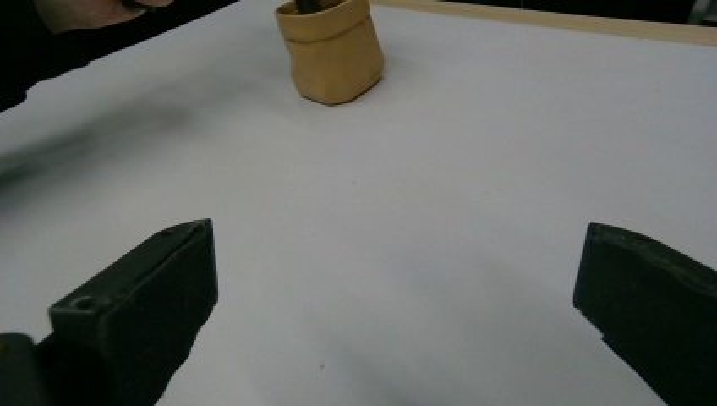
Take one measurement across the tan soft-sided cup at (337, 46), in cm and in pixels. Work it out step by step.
Real span ≈ 7.4 cm
Opposite edges: (292, 58), (375, 37)
Span in pixels = √((375 − 292)² + (58 − 37)²) = 86 px
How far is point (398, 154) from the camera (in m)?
0.26
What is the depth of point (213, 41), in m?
0.52
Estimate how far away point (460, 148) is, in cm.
25.2
